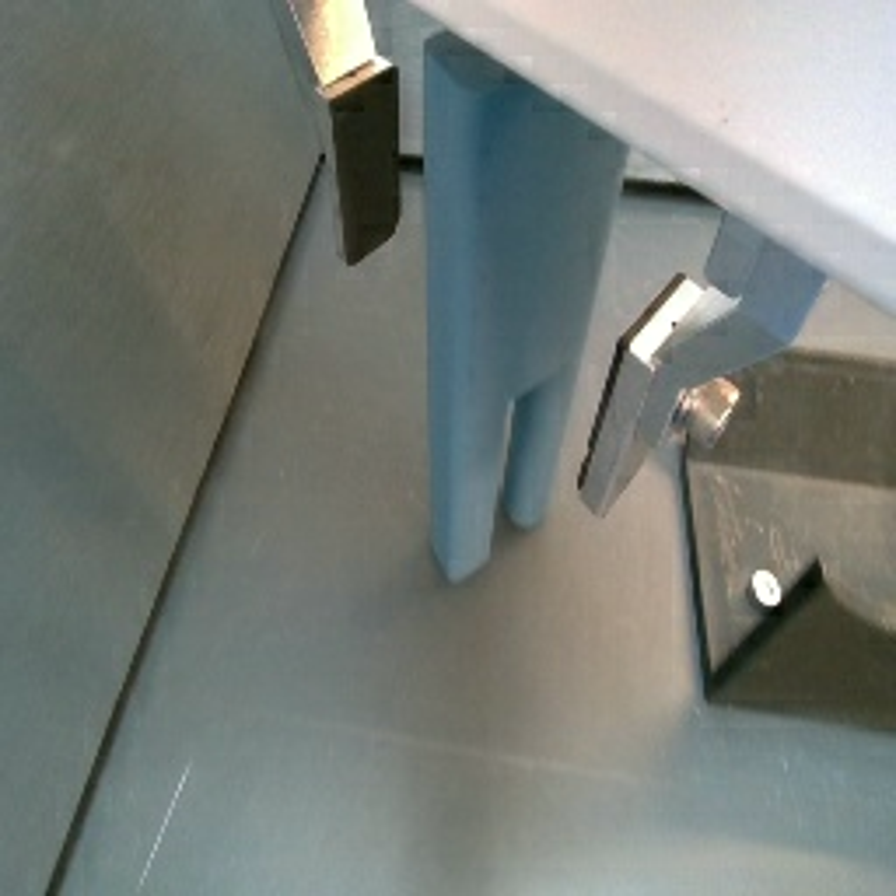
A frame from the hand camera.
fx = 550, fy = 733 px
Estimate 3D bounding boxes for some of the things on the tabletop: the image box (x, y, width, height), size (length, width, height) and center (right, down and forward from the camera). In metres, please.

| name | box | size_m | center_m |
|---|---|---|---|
| blue plastic stand | [424, 35, 202, 546] | [0.049, 0.016, 0.151] | [0.018, -0.015, 0.169] |

